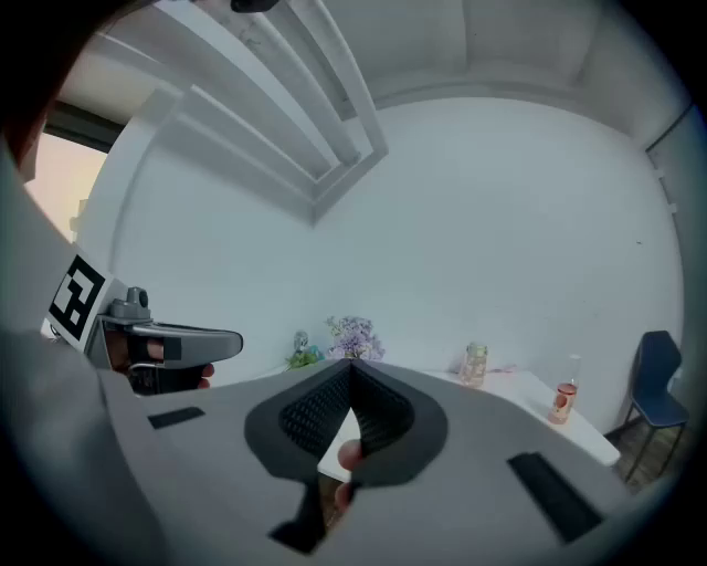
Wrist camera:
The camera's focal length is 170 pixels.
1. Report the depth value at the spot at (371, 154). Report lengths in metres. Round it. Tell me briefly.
About 0.95m from the camera.
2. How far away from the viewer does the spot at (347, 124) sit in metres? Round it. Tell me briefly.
1.06m or so.
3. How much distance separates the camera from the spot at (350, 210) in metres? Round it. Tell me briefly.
Roughly 0.97m from the viewpoint.
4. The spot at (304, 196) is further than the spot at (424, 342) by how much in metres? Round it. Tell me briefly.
The spot at (304, 196) is 0.25m farther back.
